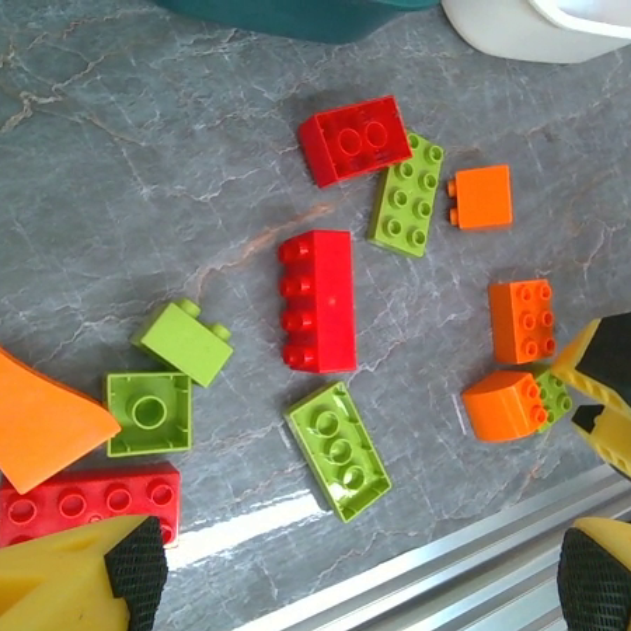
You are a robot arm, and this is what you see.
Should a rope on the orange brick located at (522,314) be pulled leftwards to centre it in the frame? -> Yes
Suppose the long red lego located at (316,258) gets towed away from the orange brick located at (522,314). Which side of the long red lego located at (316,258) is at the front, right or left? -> Left
